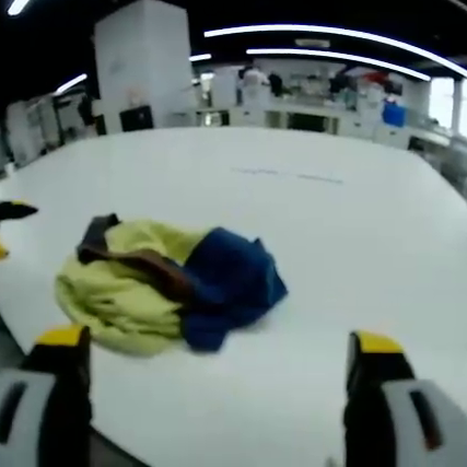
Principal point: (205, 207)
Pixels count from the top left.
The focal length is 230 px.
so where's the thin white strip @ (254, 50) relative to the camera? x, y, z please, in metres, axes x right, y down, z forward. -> (1.001, -4.467, 4.600)
